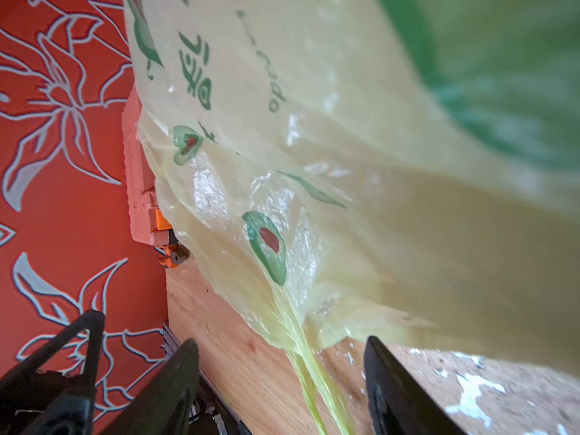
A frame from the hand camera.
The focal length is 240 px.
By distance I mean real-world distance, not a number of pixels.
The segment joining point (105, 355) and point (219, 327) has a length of 38.3 centimeters.
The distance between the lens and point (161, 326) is 62.3 centimeters.
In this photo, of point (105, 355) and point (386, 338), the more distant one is point (105, 355).
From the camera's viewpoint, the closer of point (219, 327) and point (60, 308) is point (219, 327).
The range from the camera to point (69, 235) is 48.8 centimeters.
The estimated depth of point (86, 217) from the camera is 50.4 centimeters.
